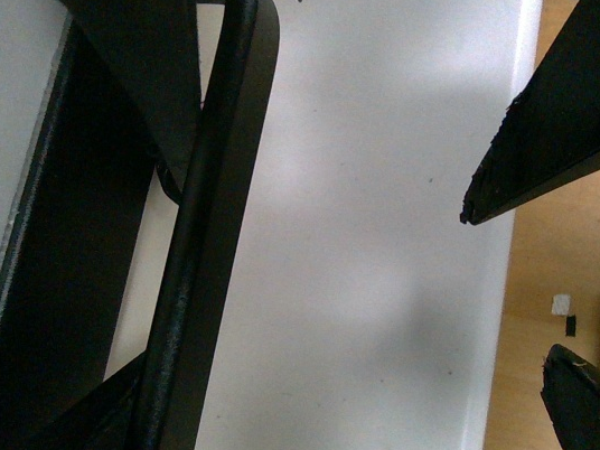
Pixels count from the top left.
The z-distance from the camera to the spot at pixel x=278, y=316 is 24.5 centimeters.
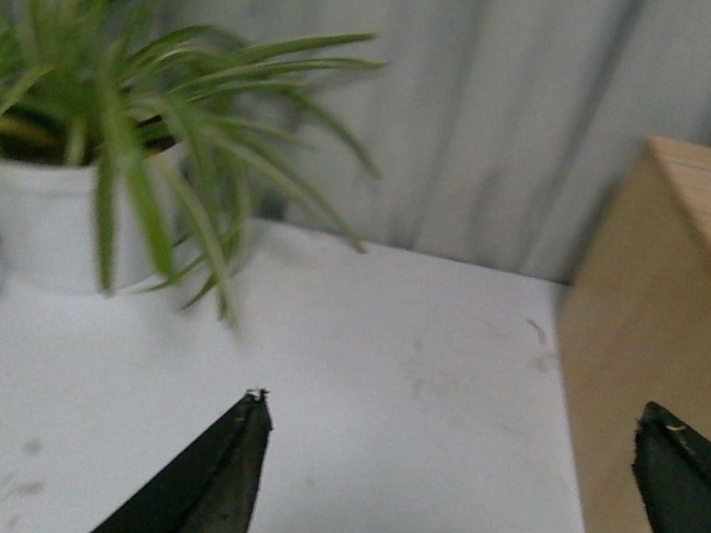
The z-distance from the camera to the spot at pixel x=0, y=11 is 45.4 centimeters.
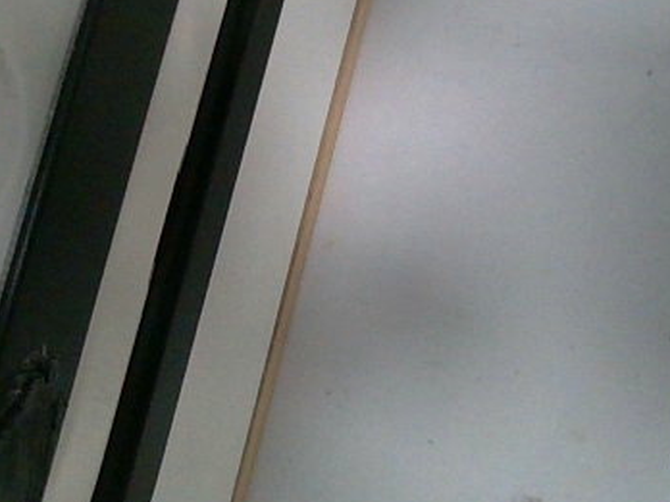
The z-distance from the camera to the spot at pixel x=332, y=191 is 31.8 centimeters.
